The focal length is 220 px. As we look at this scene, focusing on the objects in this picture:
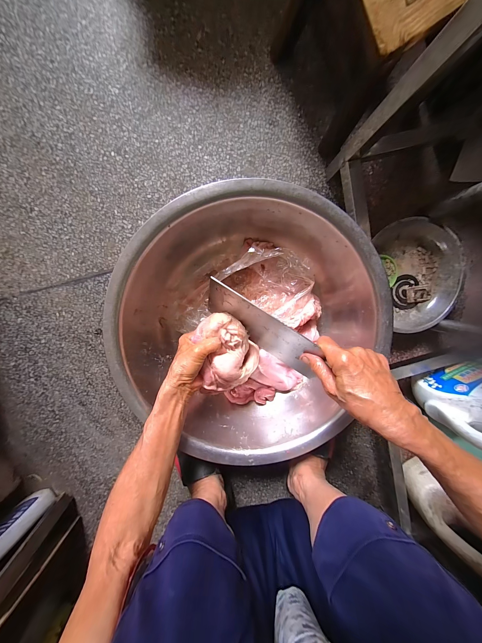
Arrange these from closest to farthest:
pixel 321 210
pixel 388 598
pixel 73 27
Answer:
pixel 388 598, pixel 321 210, pixel 73 27

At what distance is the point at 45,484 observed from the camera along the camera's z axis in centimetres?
51.0

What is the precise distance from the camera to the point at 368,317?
378 millimetres

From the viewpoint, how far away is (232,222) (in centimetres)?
42.4

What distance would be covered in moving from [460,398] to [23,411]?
33.40 inches

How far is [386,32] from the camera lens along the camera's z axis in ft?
0.727

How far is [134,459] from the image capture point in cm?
30.5

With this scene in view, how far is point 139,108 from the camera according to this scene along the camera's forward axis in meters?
0.390

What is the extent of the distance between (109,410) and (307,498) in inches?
16.78

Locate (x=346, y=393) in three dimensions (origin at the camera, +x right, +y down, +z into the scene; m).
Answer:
(0.123, 0.084, 0.260)

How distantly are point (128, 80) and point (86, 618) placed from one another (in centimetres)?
71.6

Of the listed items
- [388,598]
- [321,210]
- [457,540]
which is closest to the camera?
[388,598]

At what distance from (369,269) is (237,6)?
0.493 m

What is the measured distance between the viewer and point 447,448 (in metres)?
0.236

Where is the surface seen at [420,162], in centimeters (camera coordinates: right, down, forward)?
(35.0, -31.0, 43.6)

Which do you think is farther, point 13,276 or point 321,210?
point 13,276

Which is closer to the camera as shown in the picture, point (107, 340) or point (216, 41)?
point (107, 340)

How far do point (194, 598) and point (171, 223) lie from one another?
15.29 inches

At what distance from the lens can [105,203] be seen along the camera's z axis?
16.23 inches

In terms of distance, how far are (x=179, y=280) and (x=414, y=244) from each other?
0.483 meters

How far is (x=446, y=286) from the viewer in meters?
0.460

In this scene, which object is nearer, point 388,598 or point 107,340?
point 388,598

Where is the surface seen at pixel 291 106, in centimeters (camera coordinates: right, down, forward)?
(9.2, -38.7, 40.2)
